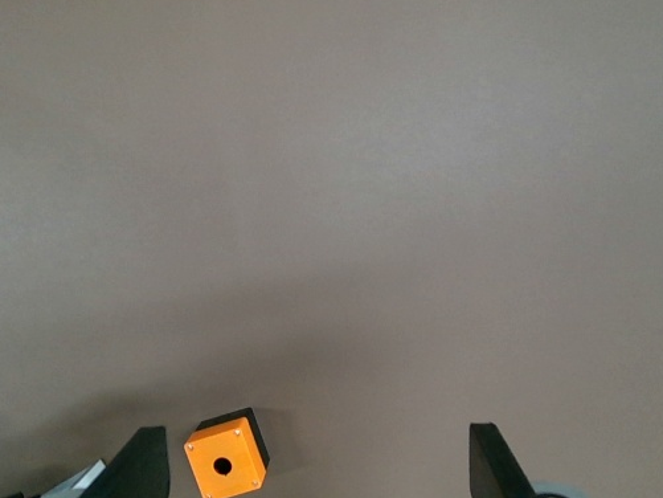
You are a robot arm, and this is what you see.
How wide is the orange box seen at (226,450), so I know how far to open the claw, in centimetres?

8.7 cm.

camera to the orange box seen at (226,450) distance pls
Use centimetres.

59.7 cm.

